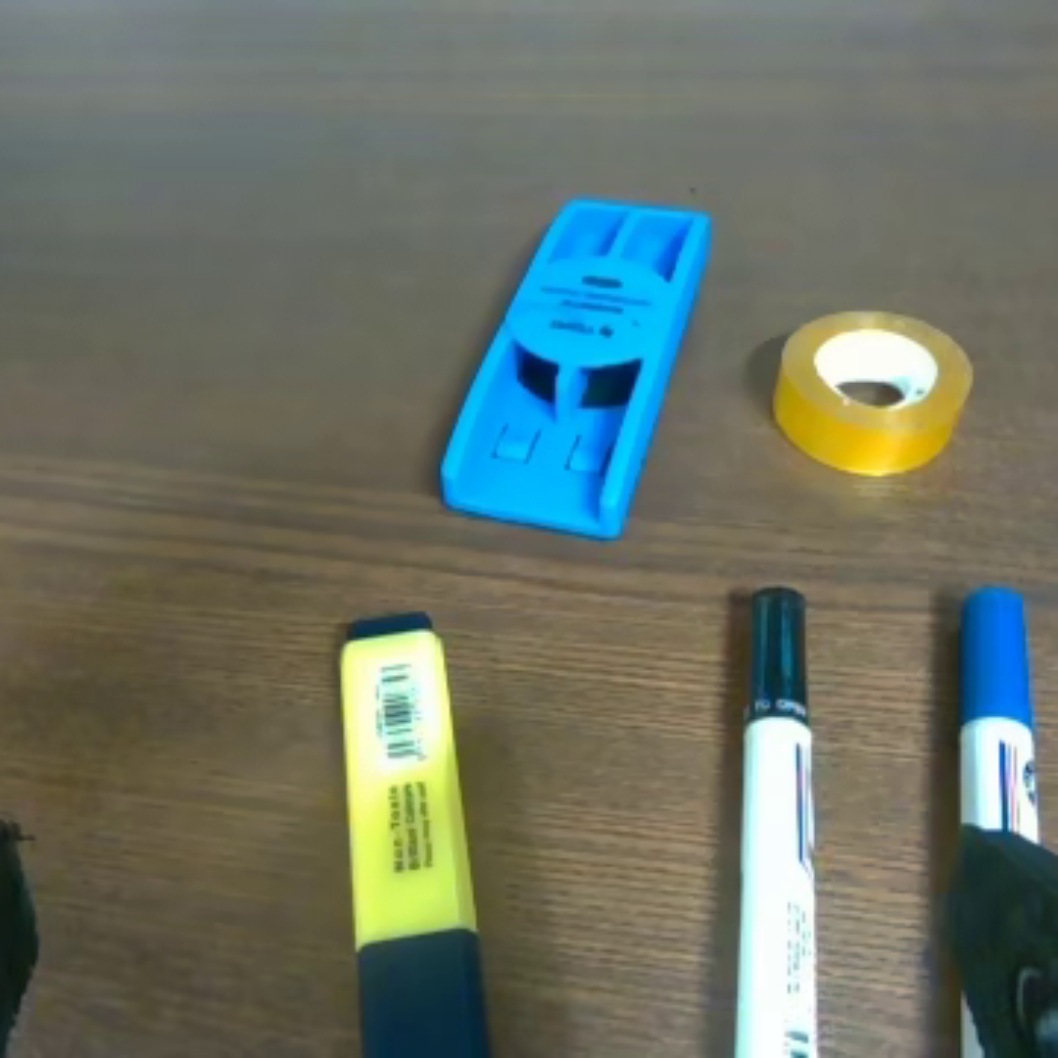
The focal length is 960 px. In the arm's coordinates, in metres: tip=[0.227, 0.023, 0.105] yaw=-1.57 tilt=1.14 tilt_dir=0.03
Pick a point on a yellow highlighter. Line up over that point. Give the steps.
Yellow highlighter: at (404, 780)
Spot straight below the gripper: below the image
Offset right in the image ~ -0.027 m
Offset up in the image ~ 0.061 m
Image right, in the arm's axes = (cos(yaw), sin(yaw)) = (cos(-1.57), sin(-1.57)) = (0.001, -1.000)
Image up, in the arm's axes = (-sin(yaw), cos(yaw)) = (1.000, 0.001)
Move = offset right * image right + offset up * image up = -0.027 * (0.001, -1.000) + 0.061 * (1.000, 0.001) = (0.061, 0.027) m
New position = tip + move = (0.227, 0.023) + (0.061, 0.027) = (0.288, 0.050) m
Length of the move = sqrt(0.061**2 + 0.027**2) = 0.067 m
Lined up to begin with (within 0.02 m)? 0.067 >= 0.02, so no
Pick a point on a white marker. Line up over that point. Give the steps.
White marker: at (771, 794)
Spot straight below the gripper: below the image
Offset right in the image ~ 0.054 m
Offset up in the image ~ 0.057 m
Image right, in the arm's axes = (cos(yaw), sin(yaw)) = (cos(-1.57), sin(-1.57)) = (0.001, -1.000)
Image up, in the arm's axes = (-sin(yaw), cos(yaw)) = (1.000, 0.001)
Move = offset right * image right + offset up * image up = 0.054 * (0.001, -1.000) + 0.057 * (1.000, 0.001) = (0.057, -0.054) m
New position = tip + move = (0.227, 0.023) + (0.057, -0.054) = (0.284, -0.031) m
Length of the move = sqrt(0.057**2 + (-0.054)**2) = 0.079 m
Lined up to begin with (within 0.02 m)? 0.079 >= 0.02, so no
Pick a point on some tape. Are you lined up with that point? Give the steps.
Tape: at (877, 395)
Spot straight below the gripper: below the image
Offset right in the image ~ 0.113 m
Offset up in the image ~ 0.196 m
Image right, in the arm's axes = (cos(yaw), sin(yaw)) = (cos(-1.57), sin(-1.57)) = (0.001, -1.000)
Image up, in the arm's axes = (-sin(yaw), cos(yaw)) = (1.000, 0.001)
Move = offset right * image right + offset up * image up = 0.113 * (0.001, -1.000) + 0.196 * (1.000, 0.001) = (0.196, -0.113) m
New position = tip + move = (0.227, 0.023) + (0.196, -0.113) = (0.423, -0.090) m
Length of the move = sqrt(0.196**2 + (-0.113)**2) = 0.226 m
Lined up (within 0.02 m)? 0.226 >= 0.02, so no
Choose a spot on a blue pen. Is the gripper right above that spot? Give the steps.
Blue pen: at (994, 733)
Spot straight below the gripper: below the image
Offset right in the image ~ 0.106 m
Offset up in the image ~ 0.070 m
Image right, in the arm's axes = (cos(yaw), sin(yaw)) = (cos(-1.57), sin(-1.57)) = (0.001, -1.000)
Image up, in the arm's axes = (-sin(yaw), cos(yaw)) = (1.000, 0.001)
Move = offset right * image right + offset up * image up = 0.106 * (0.001, -1.000) + 0.070 * (1.000, 0.001) = (0.070, -0.106) m
New position = tip + move = (0.227, 0.023) + (0.070, -0.106) = (0.297, -0.083) m
Length of the move = sqrt(0.070**2 + (-0.106)**2) = 0.127 m
Lined up (within 0.02 m)? 0.127 >= 0.02, so no
